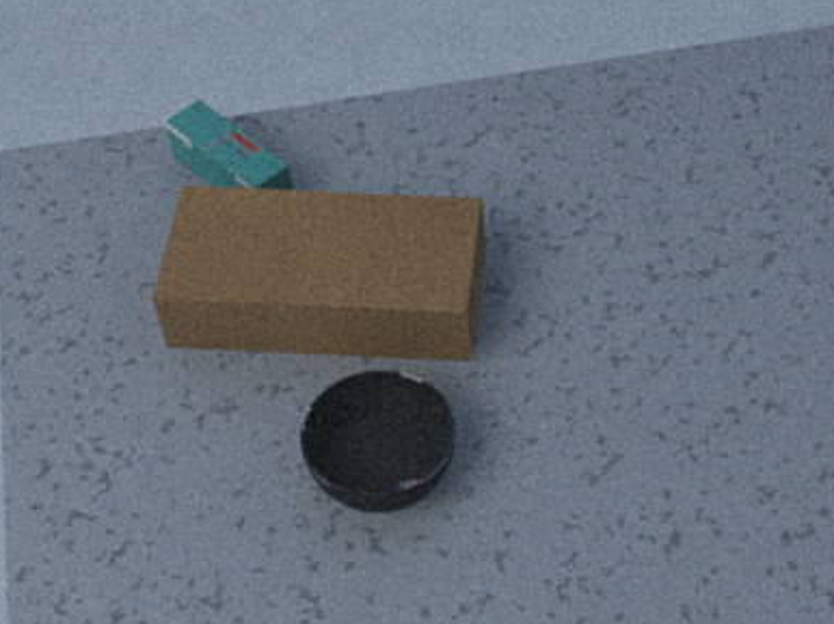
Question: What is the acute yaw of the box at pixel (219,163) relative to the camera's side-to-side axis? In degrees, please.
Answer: 46 degrees

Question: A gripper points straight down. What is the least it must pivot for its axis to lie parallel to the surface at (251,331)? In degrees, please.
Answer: 0 degrees

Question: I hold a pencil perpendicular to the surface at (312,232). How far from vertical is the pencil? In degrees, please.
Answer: 0 degrees

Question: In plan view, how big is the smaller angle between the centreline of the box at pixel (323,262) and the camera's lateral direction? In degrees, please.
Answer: 7 degrees

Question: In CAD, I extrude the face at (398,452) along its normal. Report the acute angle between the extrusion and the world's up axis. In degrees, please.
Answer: 0 degrees

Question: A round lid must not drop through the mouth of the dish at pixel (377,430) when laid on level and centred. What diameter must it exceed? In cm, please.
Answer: 7.3 centimeters

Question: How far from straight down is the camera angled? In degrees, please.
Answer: 40 degrees

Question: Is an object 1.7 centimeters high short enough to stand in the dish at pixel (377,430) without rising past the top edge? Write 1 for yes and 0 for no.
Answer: 1

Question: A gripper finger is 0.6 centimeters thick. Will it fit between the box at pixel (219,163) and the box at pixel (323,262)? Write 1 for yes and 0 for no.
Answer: 1

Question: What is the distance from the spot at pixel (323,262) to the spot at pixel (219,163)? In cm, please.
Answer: 10.7 centimeters

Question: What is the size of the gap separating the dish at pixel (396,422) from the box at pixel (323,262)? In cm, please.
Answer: 2.9 centimeters

